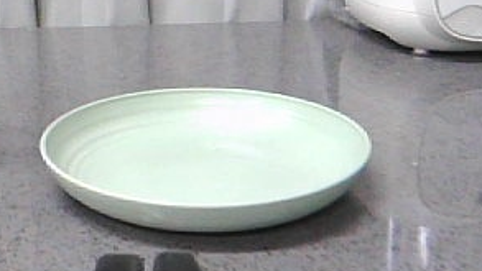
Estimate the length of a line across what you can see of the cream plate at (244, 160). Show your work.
Physical span ≈ 18.4 cm
Edges: (45, 160), (367, 160)
Span in pixels = 367 − 45 = 322 px
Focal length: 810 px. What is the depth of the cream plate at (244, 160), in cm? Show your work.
Depth = focal length × physical span / span in pixels = 810 × 18.4 / 322 = 46.3 cm
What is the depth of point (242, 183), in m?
0.48
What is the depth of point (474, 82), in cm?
67.9
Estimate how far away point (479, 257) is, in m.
0.41
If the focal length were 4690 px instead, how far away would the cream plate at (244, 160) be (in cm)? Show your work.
Depth = focal length × physical span / span in pixels = 4690 × 18.4 / 322 = 268.0 cm
